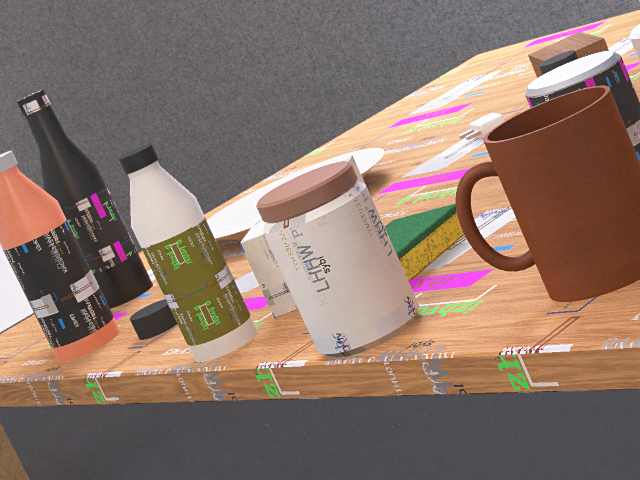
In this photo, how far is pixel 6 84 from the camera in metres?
5.921

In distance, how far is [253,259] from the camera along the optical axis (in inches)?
52.23

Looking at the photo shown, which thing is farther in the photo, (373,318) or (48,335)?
(48,335)

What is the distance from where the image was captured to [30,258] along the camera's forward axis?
1502mm

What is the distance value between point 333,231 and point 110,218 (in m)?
0.596

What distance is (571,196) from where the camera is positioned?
101.4 centimetres

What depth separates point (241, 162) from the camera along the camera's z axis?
5.219m

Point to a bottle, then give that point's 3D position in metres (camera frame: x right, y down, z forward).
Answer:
(185,259), at (-0.105, 0.015, 1.278)

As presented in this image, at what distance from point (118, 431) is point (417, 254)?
2.879m

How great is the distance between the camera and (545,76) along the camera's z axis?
1201mm

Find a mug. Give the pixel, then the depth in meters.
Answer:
(565,194), 1.014 meters

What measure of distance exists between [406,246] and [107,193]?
49.9cm

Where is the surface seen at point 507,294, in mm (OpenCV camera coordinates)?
(129, 37, 1119)

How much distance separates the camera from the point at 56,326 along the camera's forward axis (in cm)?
151.8

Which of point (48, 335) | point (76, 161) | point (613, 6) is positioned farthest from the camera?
point (613, 6)

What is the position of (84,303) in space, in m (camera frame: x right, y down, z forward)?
(-0.219, 0.059, 1.518)

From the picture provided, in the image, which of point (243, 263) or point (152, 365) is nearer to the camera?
point (152, 365)

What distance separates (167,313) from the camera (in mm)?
1468

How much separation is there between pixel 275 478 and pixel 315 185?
217.5 cm
